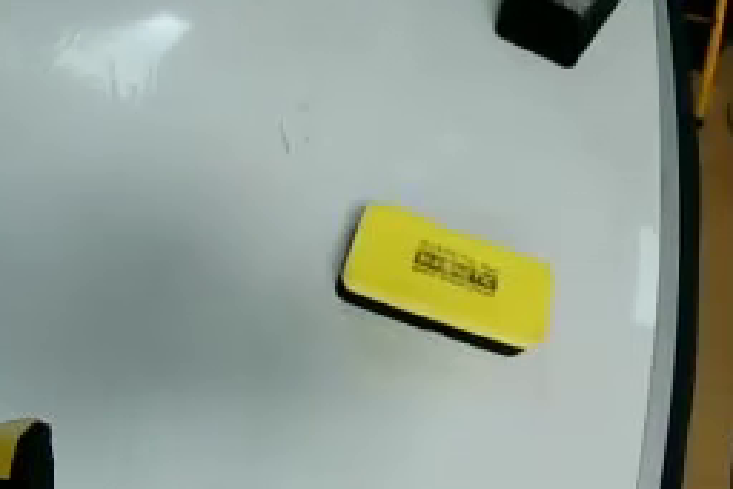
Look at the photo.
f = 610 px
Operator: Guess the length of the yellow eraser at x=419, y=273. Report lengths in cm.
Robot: approximately 10.9 centimetres
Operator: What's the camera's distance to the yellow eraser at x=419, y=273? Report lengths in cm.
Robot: approximately 30.1 centimetres
